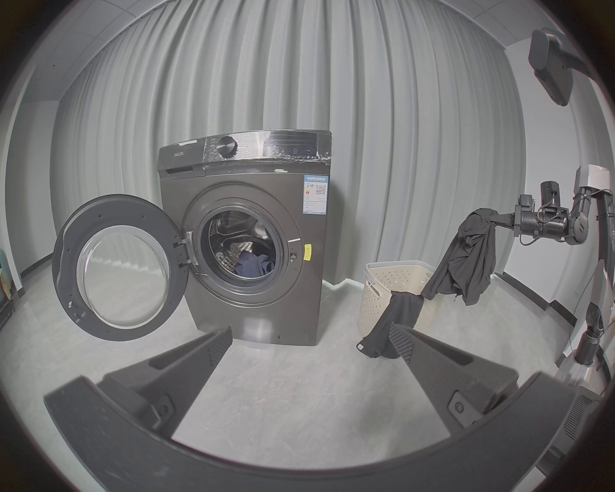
measured depth of the point at (391, 169) (m)	0.944
the point at (339, 365)–the point at (275, 383) distance (m)	0.279
Euclidean distance the point at (259, 215) to the point at (332, 345) (m)	0.668
the point at (262, 262) z distance from camera (m)	0.732
depth of the point at (336, 167) (m)	0.936
camera-to-point at (275, 383) distance (m)	0.528
proximity winner the point at (339, 365) vs the point at (332, 345)	point at (339, 365)
depth reading for the point at (259, 215) (m)	0.490
